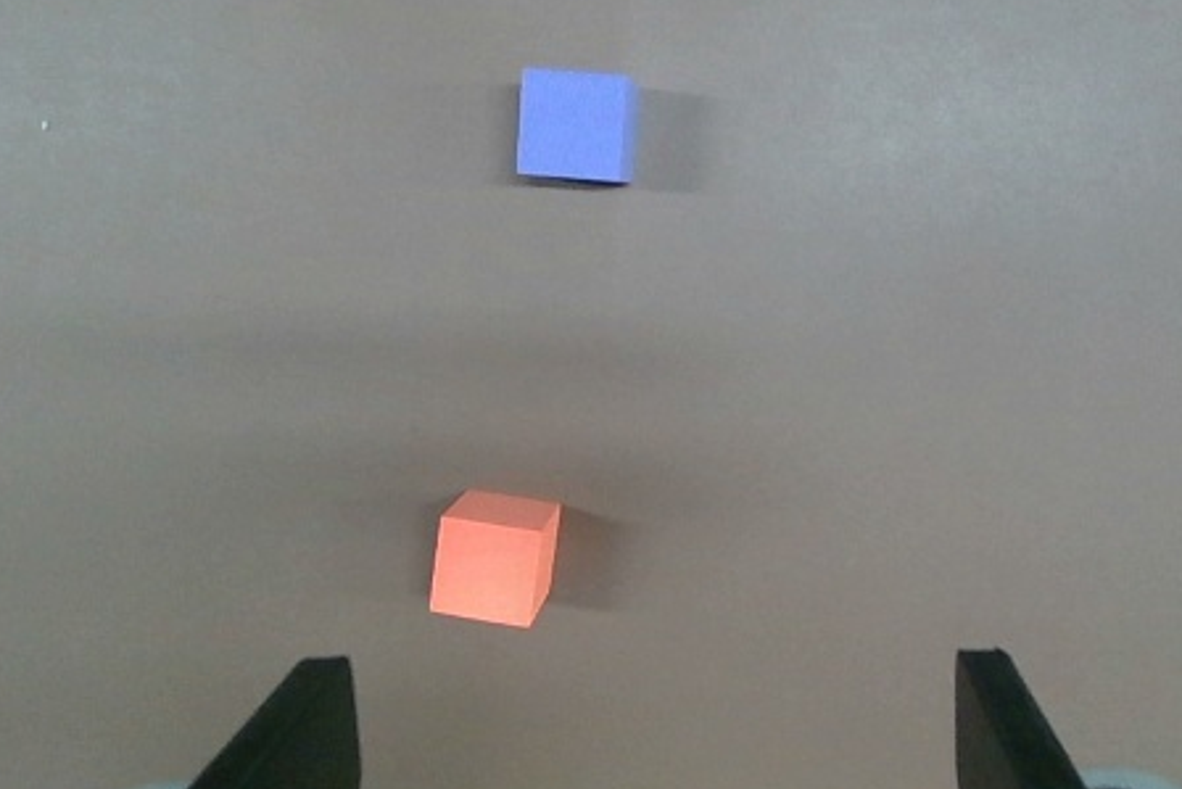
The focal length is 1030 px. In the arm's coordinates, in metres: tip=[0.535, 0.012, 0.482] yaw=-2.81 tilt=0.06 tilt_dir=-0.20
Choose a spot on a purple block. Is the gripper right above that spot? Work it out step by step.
Purple block: at (579, 127)
Spot straight below the gripper: (743, 330)
Error right in the picture ≈ -0.090 m
Error up in the picture ≈ 0.123 m
Picture right, in the arm's axes = (cos(yaw), sin(yaw)) = (cos(-2.81), sin(-2.81)) = (-0.946, -0.326)
Picture up, in the arm's axes = (-sin(yaw), cos(yaw)) = (0.326, -0.946)
Move = error right · picture right + error up · picture up = -0.090 · (-0.946, -0.326) + 0.123 · (0.326, -0.946) = (0.125, -0.087) m
Goal = tip + move = (0.535, 0.012) + (0.125, -0.087) = (0.660, -0.075) m
Distance to move = √(0.125² + (-0.087)²) = 0.152 m
Lined up (within 0.02 m)? 0.152 ≥ 0.02, so no
